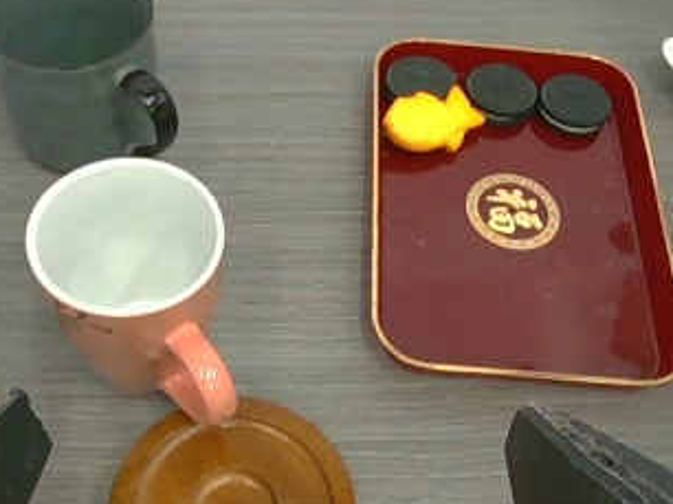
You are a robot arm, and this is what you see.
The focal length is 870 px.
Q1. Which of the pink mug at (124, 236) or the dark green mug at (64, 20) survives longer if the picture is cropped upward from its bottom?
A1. the dark green mug

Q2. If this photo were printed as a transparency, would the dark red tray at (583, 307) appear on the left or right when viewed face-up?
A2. right

